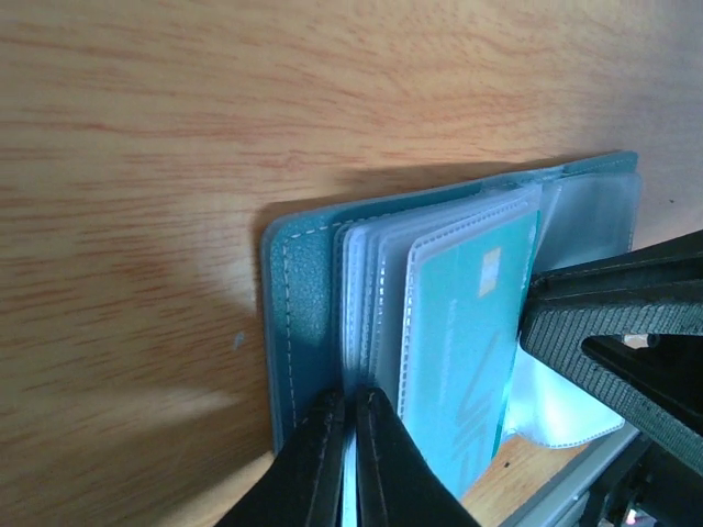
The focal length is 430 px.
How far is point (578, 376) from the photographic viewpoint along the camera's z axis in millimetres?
120

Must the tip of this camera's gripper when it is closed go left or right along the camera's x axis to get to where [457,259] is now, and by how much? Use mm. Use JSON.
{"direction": "right", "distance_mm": 22}

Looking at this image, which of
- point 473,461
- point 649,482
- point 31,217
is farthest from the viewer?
point 649,482

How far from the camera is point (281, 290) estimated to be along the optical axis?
0.077 metres

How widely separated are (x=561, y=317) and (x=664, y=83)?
0.118 meters

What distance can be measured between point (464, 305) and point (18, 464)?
8.5 centimetres

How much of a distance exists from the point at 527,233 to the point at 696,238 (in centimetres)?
6.4

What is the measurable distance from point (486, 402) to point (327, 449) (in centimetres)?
7.0

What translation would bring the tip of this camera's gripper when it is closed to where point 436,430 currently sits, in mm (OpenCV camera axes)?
(22, 9, 12)

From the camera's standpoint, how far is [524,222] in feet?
0.355

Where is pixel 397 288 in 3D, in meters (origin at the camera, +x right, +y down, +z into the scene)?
(0.009, 0.005, 0.081)

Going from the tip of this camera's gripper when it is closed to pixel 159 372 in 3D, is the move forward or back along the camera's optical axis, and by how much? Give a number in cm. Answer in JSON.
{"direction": "back", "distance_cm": 2.4}

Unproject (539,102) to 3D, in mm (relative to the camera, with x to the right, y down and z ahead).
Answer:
(52, -43, 117)

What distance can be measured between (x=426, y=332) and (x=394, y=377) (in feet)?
0.037

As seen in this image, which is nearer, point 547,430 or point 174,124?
point 174,124

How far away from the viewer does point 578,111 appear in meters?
0.131

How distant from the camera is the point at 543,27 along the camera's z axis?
107 mm

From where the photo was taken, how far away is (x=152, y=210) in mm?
63

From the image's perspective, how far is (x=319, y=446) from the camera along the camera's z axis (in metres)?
0.069

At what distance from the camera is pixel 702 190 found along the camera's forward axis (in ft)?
0.819

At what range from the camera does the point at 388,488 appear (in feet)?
0.188

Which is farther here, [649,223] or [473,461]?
[649,223]

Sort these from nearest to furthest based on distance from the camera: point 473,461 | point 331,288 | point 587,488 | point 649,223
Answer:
point 331,288
point 473,461
point 649,223
point 587,488

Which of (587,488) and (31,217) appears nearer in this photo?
(31,217)

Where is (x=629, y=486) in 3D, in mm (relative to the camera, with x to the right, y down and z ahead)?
(226, 182, 342)

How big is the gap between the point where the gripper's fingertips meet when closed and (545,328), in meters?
0.060

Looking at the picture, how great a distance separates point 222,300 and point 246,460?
0.038m
